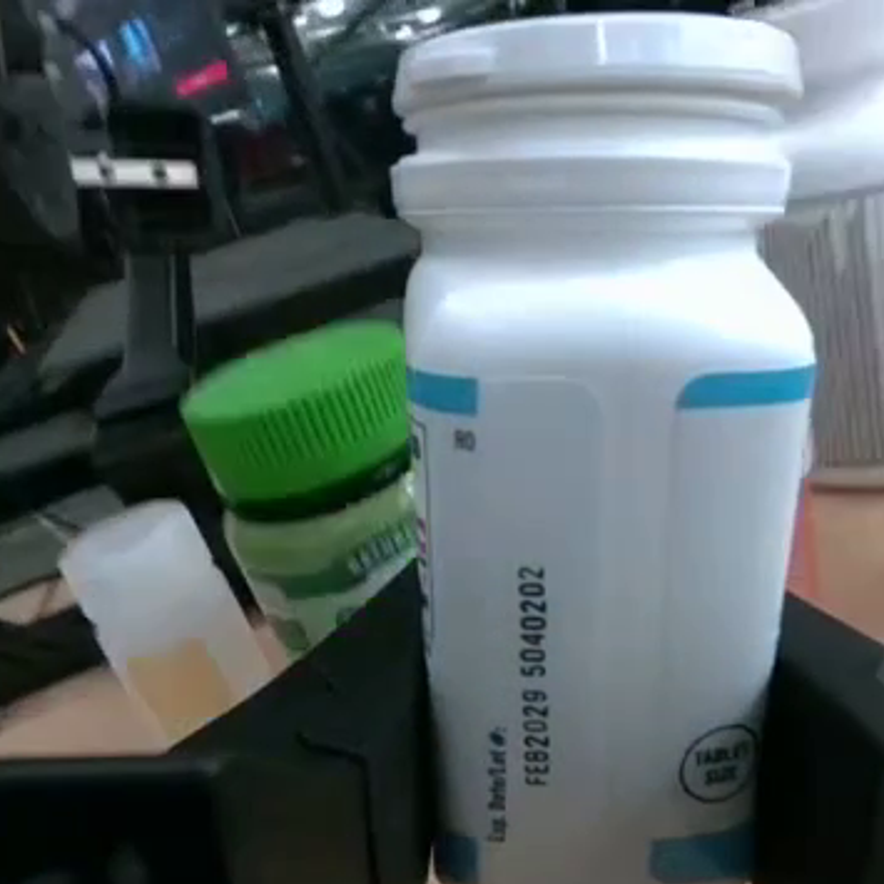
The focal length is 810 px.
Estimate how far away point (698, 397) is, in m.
0.063
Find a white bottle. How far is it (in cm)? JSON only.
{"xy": [598, 449], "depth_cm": 6.3}
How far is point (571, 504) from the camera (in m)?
0.065
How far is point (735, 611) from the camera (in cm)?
7.0
